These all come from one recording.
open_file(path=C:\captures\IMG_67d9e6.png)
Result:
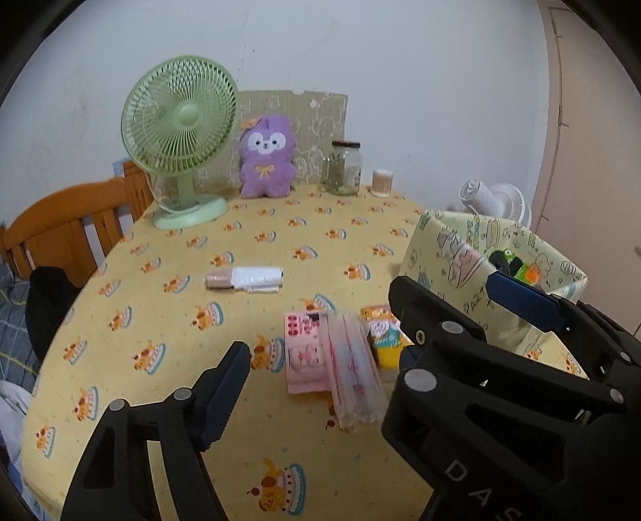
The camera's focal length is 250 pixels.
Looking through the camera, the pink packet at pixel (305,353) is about 19.5 cm away.
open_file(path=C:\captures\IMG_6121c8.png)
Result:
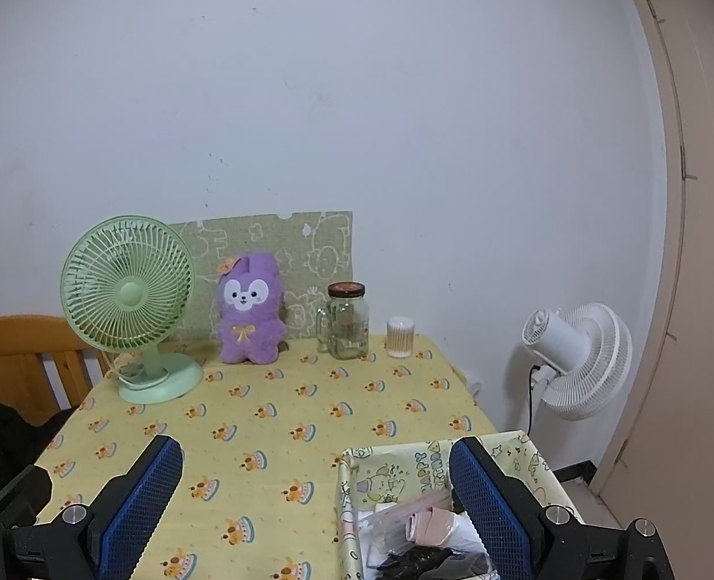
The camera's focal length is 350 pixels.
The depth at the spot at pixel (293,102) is 65.1 cm.
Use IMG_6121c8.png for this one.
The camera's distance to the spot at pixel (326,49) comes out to 62.8 cm.
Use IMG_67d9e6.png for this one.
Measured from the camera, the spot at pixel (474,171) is 76.6 cm away.
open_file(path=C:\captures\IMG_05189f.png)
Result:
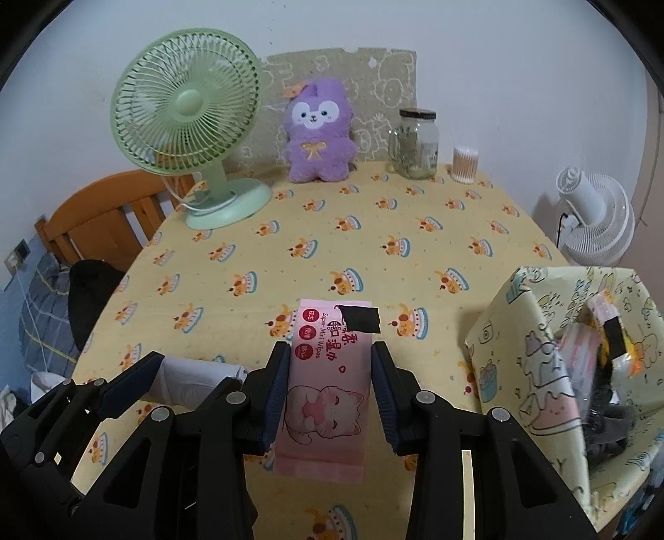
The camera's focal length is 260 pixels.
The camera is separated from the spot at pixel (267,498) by 12.7 cm.
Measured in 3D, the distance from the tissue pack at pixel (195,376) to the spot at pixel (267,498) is 10.3 cm.
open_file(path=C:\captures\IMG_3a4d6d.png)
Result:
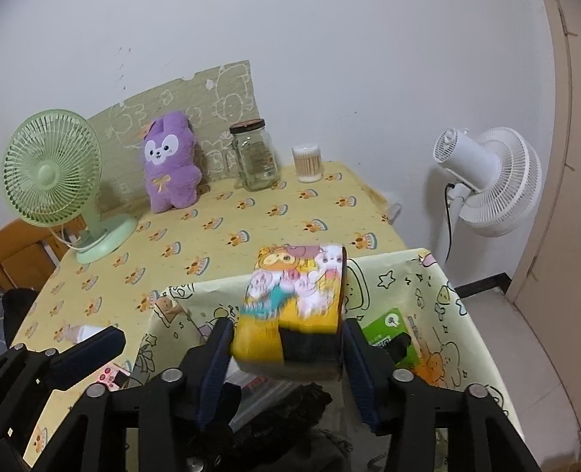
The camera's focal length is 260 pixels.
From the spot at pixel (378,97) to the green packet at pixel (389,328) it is 57.5 cm.
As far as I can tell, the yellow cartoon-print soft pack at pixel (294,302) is 11.3 cm from the camera.
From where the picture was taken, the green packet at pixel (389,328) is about 16.8 cm away.
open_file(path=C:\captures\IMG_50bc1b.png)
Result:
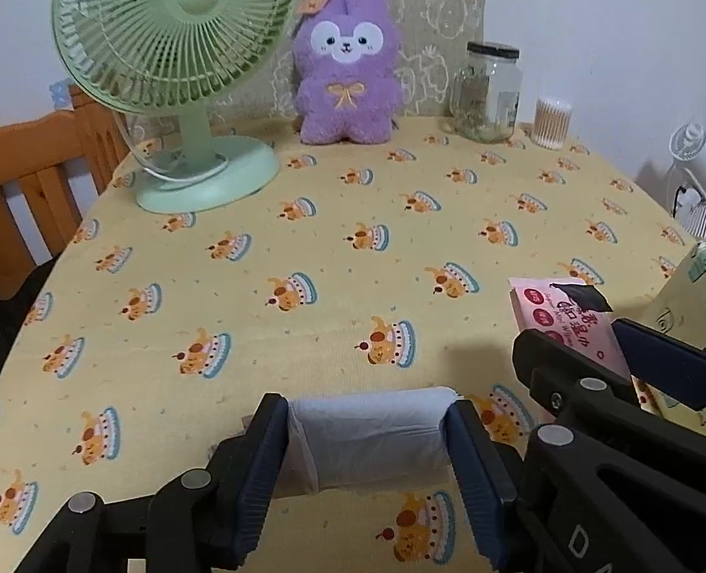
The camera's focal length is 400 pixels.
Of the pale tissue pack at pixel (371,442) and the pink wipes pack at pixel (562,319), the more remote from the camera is the pink wipes pack.
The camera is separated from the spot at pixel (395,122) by 55.9 cm.
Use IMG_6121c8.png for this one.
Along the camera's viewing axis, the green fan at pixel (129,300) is 42.4 cm out.
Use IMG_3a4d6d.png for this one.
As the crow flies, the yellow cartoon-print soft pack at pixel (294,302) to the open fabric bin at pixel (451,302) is 9.4 cm.
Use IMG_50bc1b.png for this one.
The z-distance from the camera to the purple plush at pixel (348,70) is 43.3 cm.
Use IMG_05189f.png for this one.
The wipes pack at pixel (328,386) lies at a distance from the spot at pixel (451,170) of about 52.6 cm.
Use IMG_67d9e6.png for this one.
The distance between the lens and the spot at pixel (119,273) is 28.0 cm.
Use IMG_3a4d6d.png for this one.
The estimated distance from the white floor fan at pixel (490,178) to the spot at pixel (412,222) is 31.6 cm.
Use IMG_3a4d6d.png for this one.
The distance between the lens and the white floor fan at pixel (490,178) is 46.7 cm.
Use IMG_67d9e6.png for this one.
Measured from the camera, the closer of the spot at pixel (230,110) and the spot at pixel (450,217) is the spot at pixel (450,217).
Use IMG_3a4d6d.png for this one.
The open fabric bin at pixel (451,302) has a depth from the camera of 12.9 cm.
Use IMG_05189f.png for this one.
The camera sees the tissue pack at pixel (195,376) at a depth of 12.0 cm.
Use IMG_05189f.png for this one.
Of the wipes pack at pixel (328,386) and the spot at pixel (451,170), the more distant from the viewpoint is the spot at pixel (451,170).
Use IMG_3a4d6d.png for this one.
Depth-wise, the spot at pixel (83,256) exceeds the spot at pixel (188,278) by 9.6 cm.
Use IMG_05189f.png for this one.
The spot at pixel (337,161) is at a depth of 43.9 cm.
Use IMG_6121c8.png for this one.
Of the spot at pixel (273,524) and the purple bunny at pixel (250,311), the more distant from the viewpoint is the purple bunny at pixel (250,311).
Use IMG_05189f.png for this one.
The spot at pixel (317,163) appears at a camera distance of 43.9 cm.
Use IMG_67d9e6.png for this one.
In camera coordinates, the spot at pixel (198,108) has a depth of 28.1 cm.
